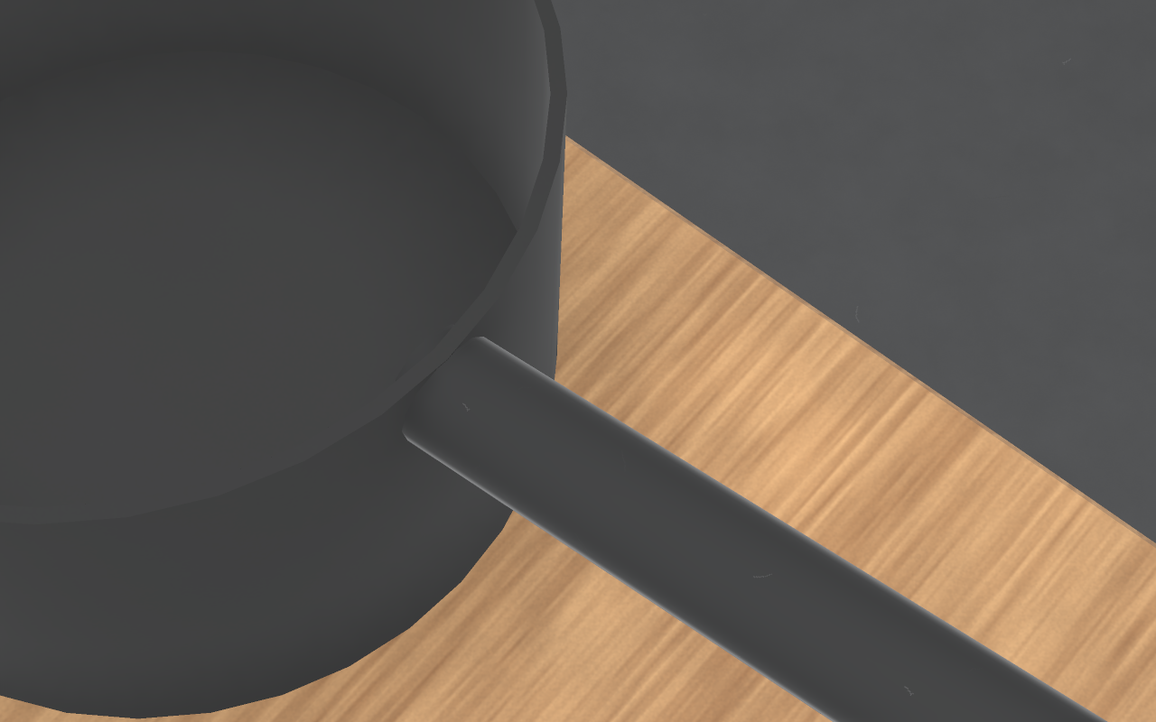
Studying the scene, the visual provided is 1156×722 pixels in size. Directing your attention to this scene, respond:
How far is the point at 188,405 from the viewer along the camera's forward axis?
468 millimetres

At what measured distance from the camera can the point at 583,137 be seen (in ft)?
4.50

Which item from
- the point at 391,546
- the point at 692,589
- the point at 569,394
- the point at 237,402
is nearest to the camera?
the point at 692,589

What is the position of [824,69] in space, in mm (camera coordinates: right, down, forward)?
(155, -184, 1396)

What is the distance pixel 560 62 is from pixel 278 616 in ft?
0.37

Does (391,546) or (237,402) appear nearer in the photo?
(391,546)

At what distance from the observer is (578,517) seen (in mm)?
352

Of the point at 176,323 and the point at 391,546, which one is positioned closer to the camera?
the point at 391,546

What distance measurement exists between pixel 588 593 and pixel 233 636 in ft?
0.26

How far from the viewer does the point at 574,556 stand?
455 millimetres

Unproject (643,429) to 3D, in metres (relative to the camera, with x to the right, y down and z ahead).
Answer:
(0.014, 0.014, 0.469)

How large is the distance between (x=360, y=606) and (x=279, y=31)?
0.489 feet

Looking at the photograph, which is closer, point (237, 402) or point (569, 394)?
point (569, 394)

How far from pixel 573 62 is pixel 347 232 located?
0.93 m

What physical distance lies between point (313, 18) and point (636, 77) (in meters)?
0.91

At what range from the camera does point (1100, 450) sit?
126.3 cm

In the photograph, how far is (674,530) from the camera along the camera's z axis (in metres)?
0.34

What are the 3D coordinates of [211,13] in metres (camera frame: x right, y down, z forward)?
(-0.083, -0.079, 0.502)

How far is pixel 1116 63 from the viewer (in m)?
1.40

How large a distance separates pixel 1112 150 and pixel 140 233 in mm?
981

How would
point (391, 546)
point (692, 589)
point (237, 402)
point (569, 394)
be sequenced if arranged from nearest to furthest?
point (692, 589) → point (569, 394) → point (391, 546) → point (237, 402)

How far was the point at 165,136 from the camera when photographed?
502 millimetres

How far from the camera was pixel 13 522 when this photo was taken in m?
0.35
